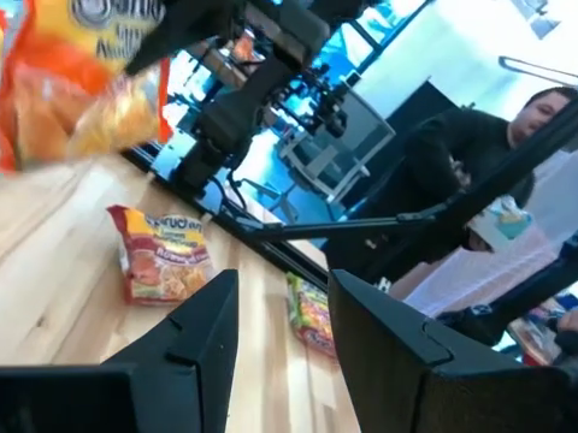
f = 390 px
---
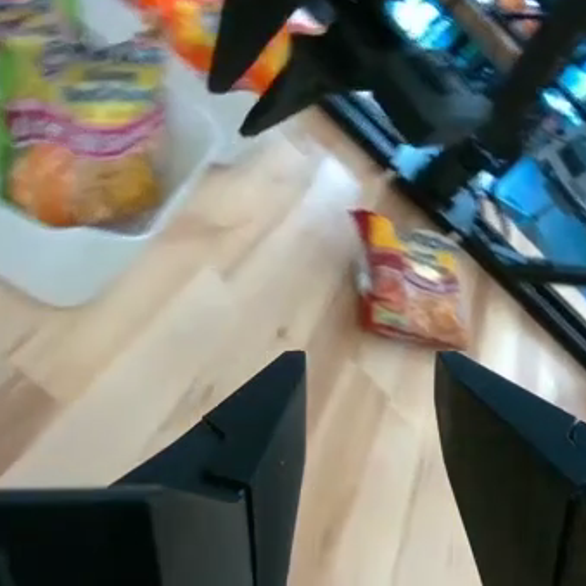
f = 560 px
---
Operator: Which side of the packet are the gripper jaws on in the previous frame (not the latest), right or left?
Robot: Right.
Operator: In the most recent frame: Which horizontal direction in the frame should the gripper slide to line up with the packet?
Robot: Right.
